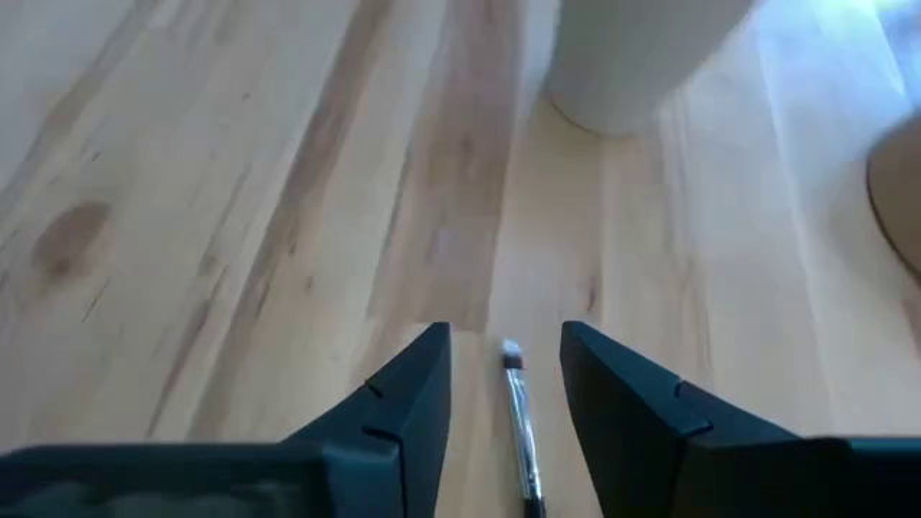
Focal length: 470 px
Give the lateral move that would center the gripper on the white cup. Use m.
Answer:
0.052 m right.
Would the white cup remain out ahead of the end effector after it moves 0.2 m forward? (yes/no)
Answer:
No.
